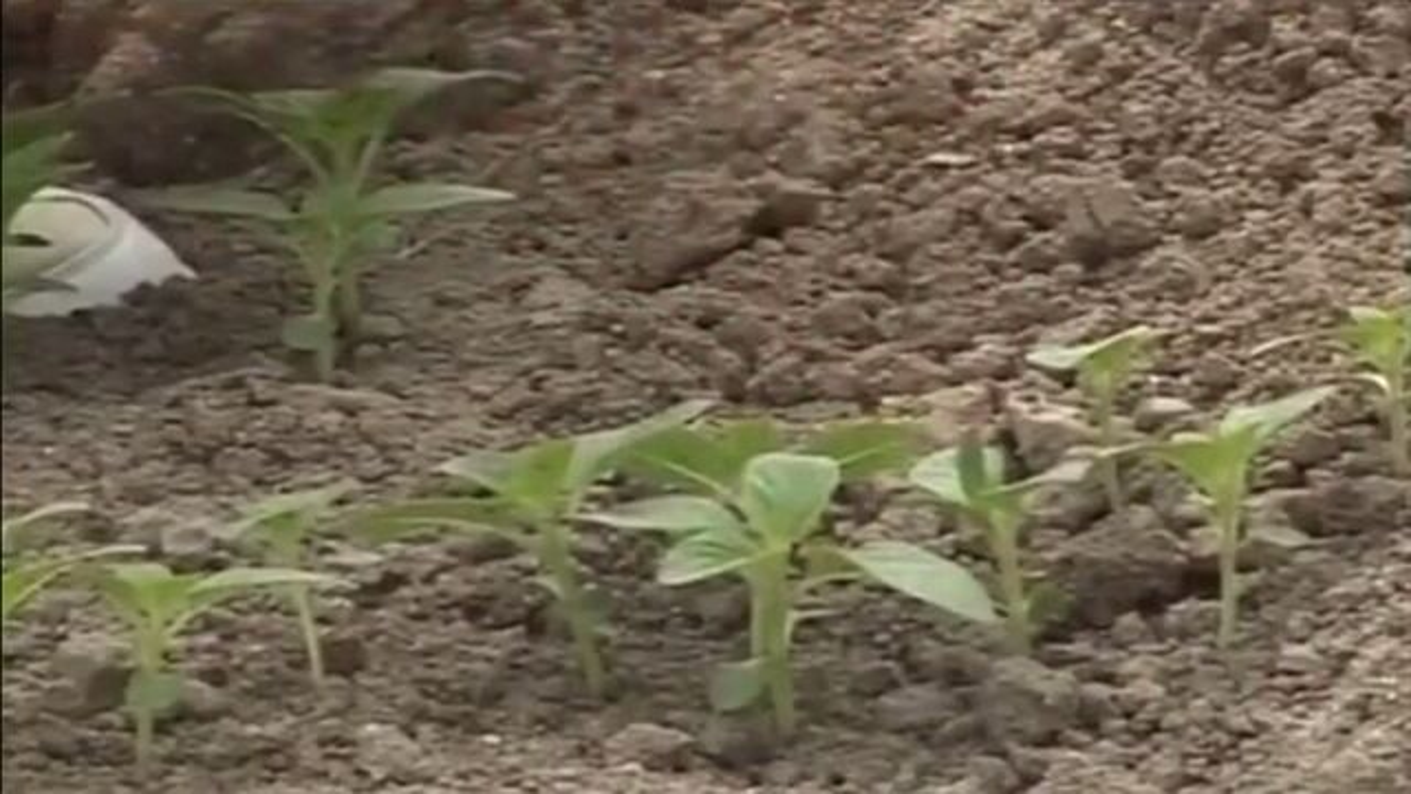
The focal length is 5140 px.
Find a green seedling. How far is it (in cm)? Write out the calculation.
Location: (783, 565)
Endpoints: (589, 517), (991, 618)
Apparent size = sqrt((991 - 589)^2 + (618 - 517)^2) = 414 px
True size ≈ 13.9 cm
Depth = focal length * true size / apparent size = 5140 * 13.9 / 414 = 172.6 cm
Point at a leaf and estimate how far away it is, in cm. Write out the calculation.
Location: (428, 519)
Endpoints: (342, 523), (503, 517)
Apparent size = sqrt((503 - 342)^2 + (523 - 517)^2) = 161 px
True size ≈ 5.3 cm
Depth = focal length * true size / apparent size = 5140 * 5.3 / 161 = 169.2 cm
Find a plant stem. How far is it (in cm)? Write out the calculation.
Location: (774, 640)
Endpoints: (770, 559), (783, 737)
Apparent size = sqrt((783 - 770)^2 + (737 - 559)^2) = 178 px
True size ≈ 6.0 cm
Depth = focal length * true size / apparent size = 5140 * 6.0 / 178 = 173.3 cm
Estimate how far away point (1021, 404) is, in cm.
186.8
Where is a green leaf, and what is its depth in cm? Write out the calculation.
Location: (671, 514)
Endpoints: (583, 517), (737, 519)
Apparent size = sqrt((737 - 583)^2 + (519 - 517)^2) = 154 px
True size ≈ 5.2 cm
Depth = focal length * true size / apparent size = 5140 * 5.2 / 154 = 173.6 cm
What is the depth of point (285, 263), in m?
1.794
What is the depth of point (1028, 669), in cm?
175.0
